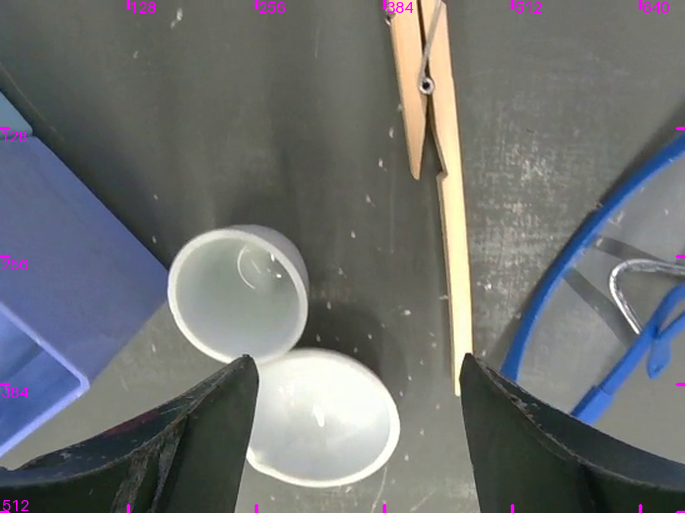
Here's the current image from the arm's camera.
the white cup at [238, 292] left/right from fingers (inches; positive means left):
1.8
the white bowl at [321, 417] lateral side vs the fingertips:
left
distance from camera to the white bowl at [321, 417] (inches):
7.8
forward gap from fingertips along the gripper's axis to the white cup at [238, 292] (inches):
1.5
